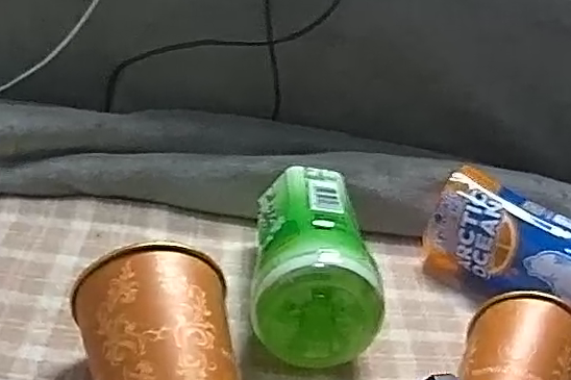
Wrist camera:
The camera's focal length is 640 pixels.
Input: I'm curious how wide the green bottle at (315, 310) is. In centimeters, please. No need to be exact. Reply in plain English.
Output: Just about 6 cm.
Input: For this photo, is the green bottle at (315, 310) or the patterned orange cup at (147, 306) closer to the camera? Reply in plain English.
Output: It looks like the patterned orange cup is nearer.
